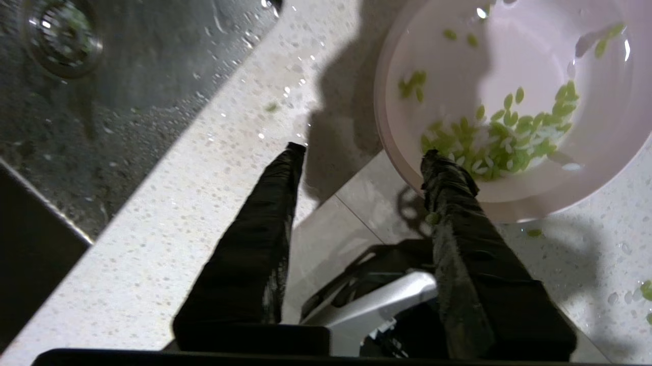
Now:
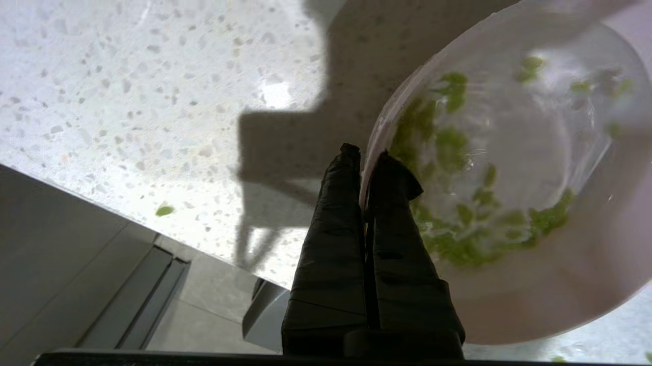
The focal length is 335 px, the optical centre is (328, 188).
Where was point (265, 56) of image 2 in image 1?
out of view
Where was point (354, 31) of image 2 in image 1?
out of view
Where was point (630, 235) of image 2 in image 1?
out of view
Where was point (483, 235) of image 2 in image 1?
out of view
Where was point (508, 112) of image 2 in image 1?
out of view
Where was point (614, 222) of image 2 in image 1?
out of view
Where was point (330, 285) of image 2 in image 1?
on the gripper
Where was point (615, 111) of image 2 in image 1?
out of view
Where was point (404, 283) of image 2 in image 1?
on the gripper
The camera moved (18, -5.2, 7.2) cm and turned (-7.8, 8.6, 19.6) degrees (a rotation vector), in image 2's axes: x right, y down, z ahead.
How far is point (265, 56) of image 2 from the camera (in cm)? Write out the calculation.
Match in image 1: out of view, so can't triangulate
Depth by eye: about 12.8 cm
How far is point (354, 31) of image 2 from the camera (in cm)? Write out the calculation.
Match in image 1: out of view, so can't triangulate
Depth by eye: about 12.7 cm
